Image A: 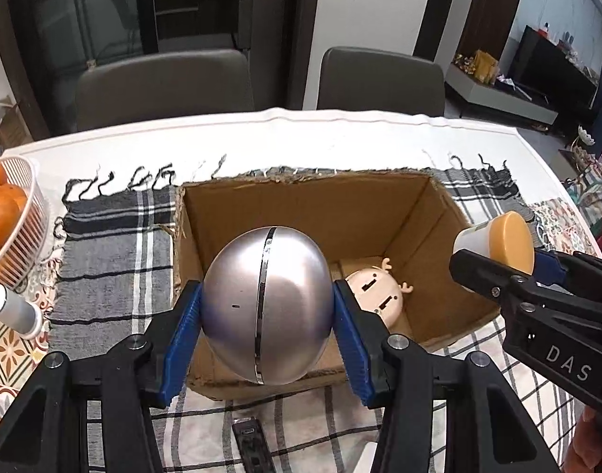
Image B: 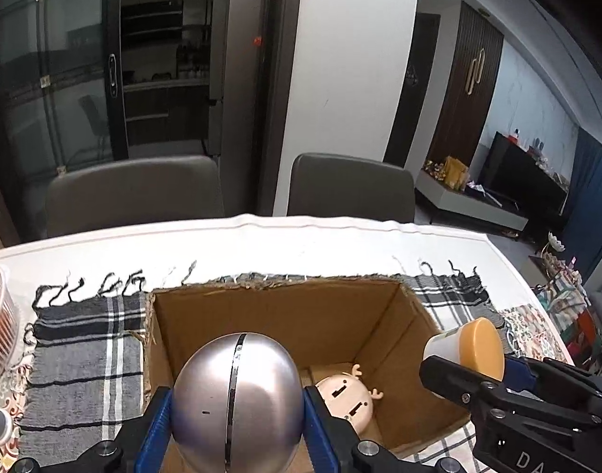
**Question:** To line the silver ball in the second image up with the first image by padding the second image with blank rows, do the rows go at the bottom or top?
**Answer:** Bottom.

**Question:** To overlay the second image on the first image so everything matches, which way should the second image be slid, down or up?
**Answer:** Up.

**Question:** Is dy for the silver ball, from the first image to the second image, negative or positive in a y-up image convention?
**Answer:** Negative.

